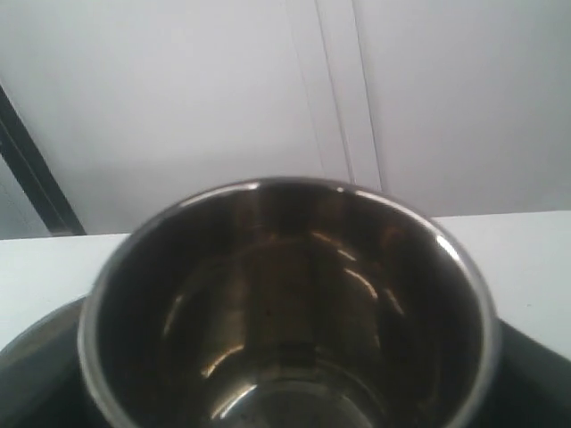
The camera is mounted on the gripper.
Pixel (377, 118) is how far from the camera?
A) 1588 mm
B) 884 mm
B)
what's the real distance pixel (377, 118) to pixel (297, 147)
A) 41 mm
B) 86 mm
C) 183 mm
C)
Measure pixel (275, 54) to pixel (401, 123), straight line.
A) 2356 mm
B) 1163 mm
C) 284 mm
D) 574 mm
C)
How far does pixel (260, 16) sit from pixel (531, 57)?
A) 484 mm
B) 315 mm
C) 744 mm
A)
